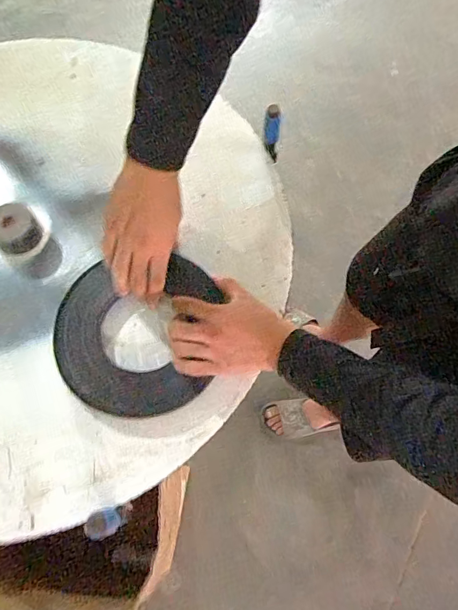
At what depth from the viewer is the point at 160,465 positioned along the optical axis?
0.51 m

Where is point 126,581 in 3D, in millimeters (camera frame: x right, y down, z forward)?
(-227, 612, 940)

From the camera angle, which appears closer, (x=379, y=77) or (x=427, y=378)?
(x=427, y=378)

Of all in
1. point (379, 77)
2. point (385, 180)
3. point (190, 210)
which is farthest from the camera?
point (379, 77)

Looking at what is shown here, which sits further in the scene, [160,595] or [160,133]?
[160,595]

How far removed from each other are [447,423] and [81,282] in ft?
1.54

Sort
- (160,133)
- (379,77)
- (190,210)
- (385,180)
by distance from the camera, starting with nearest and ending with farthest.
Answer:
1. (160,133)
2. (190,210)
3. (385,180)
4. (379,77)

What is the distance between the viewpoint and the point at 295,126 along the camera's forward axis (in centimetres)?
186.5

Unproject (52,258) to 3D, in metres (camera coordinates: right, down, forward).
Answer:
(-0.254, -0.067, 0.613)

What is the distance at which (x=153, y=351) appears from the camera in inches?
21.93

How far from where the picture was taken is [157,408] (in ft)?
1.74

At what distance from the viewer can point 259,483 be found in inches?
57.21

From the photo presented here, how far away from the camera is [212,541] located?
4.462 feet

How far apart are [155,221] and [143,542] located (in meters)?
0.85

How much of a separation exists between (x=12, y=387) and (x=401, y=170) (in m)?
1.67

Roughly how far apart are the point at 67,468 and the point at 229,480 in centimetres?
103.5

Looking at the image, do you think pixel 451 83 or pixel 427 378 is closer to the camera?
pixel 427 378

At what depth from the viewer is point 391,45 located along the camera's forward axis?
79.27 inches

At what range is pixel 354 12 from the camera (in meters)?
1.86

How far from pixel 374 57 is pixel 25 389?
2.16m

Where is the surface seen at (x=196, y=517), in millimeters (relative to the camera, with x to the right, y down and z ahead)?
(-107, 693, 1385)

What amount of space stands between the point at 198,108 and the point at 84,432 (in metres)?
0.41

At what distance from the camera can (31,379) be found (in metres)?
0.56
